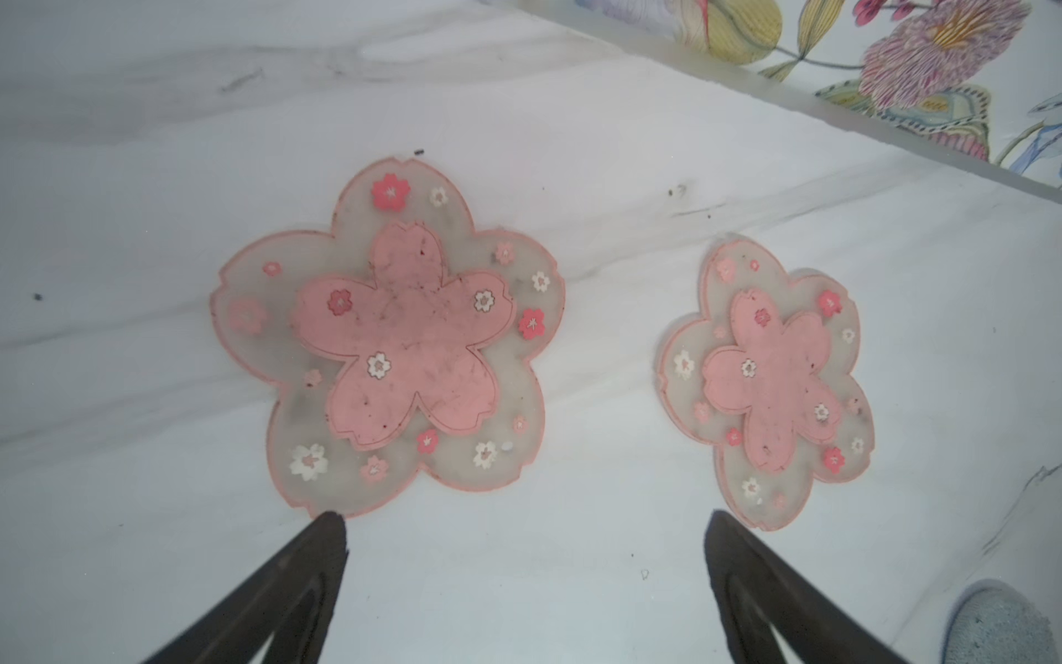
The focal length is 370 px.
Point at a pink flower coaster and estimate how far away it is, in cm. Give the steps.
Location: (396, 316)
Opposite edges: (344, 189), (459, 488)
Span in the image = √((459 − 344)² + (488 − 189)²) = 320 px
Physical span ≈ 14.2 cm
Depth = focal length × physical span ÷ span in the image = 370 × 14.2 ÷ 320 = 16.4 cm
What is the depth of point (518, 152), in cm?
20.3
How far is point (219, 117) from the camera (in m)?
0.169
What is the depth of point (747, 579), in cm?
7.8
